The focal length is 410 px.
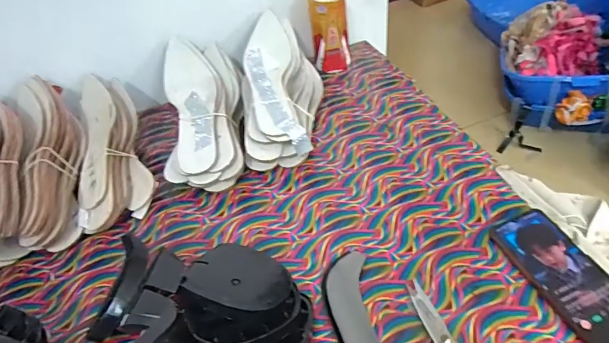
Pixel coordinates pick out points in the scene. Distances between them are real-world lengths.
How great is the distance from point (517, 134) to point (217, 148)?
52.98 inches

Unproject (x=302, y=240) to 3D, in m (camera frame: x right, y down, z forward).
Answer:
(-0.003, 0.089, 0.525)

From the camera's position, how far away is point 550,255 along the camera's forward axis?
17.65 inches

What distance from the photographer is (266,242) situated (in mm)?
525

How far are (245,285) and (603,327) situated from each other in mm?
361

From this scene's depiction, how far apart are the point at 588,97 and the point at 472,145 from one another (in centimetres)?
112.4

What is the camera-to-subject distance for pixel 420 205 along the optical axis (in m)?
0.540

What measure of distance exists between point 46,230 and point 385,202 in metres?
0.435

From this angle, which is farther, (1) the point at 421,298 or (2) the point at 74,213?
(2) the point at 74,213

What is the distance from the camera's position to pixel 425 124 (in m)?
0.661

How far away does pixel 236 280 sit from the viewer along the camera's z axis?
417mm

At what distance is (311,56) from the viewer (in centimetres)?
83.1

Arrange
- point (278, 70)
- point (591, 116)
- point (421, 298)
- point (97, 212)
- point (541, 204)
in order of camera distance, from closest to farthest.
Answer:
point (421, 298)
point (541, 204)
point (97, 212)
point (278, 70)
point (591, 116)

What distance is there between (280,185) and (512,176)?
0.325 meters

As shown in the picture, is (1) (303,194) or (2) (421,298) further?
(1) (303,194)

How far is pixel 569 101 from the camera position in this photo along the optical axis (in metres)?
1.431

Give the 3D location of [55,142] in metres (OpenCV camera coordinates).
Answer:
(-0.360, -0.042, 0.613)

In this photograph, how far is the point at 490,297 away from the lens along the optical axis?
438 mm

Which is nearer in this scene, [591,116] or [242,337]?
[242,337]

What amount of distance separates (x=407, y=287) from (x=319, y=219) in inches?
5.81

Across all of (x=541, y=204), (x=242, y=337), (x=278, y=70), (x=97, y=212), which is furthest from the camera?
(x=278, y=70)

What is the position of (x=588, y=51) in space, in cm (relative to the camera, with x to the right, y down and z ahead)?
(108.6, -46.0, 152.5)

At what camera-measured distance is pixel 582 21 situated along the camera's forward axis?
1.514 meters
